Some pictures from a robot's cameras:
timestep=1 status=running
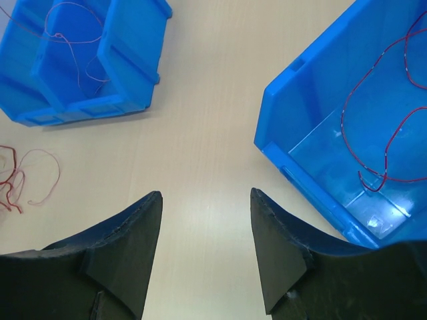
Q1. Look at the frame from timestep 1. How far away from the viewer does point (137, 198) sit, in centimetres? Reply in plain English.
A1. Maybe 37.9 centimetres.

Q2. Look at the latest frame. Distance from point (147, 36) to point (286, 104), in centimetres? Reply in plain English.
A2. About 29.4 centimetres, straight-line.

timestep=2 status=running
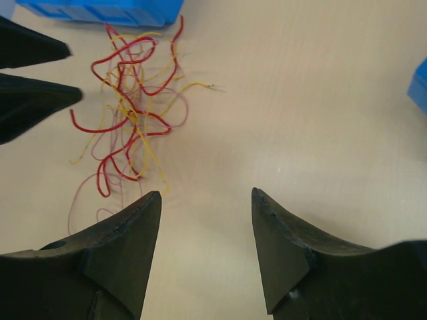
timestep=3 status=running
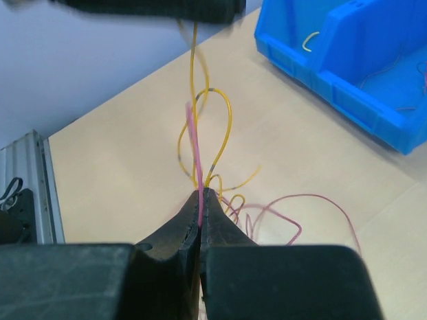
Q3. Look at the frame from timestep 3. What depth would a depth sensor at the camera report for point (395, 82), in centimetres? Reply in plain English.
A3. 36.6 centimetres.

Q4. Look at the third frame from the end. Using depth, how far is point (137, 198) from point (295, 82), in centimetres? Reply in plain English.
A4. The distance is about 27.1 centimetres.

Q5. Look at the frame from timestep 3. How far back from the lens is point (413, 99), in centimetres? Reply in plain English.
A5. I'd say 33.9 centimetres.

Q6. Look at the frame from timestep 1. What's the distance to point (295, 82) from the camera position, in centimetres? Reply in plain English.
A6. That's 20.8 centimetres.

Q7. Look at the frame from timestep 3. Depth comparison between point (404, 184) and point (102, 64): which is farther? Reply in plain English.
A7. Point (102, 64) is more distant.

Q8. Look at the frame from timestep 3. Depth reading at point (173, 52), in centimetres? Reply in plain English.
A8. Around 64.3 centimetres.

